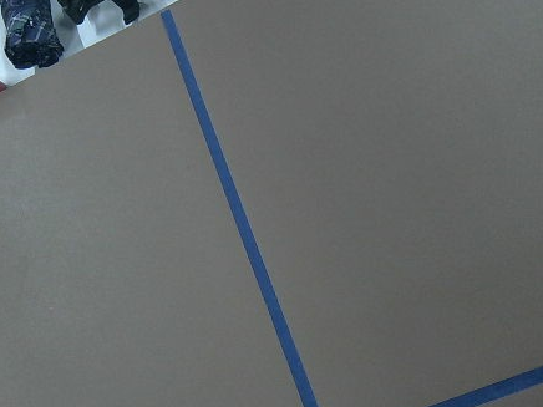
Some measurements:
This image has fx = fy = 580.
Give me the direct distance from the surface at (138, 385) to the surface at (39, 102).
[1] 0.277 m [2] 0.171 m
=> 1
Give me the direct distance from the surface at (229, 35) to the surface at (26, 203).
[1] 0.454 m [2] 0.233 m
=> 2
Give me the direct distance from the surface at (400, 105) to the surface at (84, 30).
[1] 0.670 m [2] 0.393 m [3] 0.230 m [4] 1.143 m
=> 2
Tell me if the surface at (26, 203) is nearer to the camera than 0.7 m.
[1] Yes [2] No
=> 1
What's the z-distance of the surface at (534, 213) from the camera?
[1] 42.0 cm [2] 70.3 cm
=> 1
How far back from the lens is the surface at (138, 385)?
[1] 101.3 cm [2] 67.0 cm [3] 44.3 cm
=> 3
